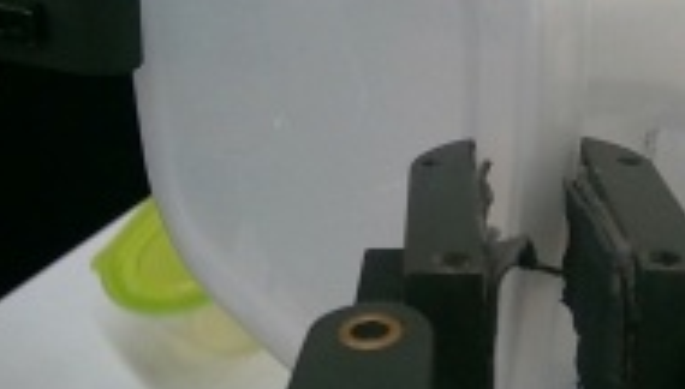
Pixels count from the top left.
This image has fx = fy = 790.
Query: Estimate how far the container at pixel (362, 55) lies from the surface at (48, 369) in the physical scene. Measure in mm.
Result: 406 mm.
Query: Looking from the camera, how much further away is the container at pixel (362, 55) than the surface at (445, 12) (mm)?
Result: 29 mm.
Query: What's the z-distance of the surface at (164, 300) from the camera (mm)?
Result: 404 mm.
